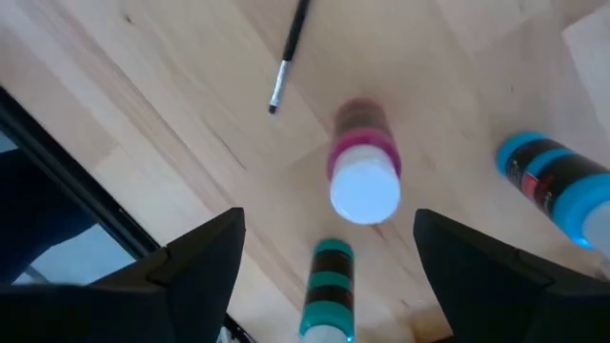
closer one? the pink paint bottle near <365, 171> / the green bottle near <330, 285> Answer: The pink paint bottle is nearer the lens.
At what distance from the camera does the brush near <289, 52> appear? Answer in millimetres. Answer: 192 millimetres or so.
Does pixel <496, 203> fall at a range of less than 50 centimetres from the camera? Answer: Yes.
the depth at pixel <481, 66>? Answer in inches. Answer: Roughly 7.2 inches from the viewpoint.
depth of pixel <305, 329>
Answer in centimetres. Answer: It's roughly 18.5 centimetres from the lens.
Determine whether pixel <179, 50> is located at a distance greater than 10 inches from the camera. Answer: No.
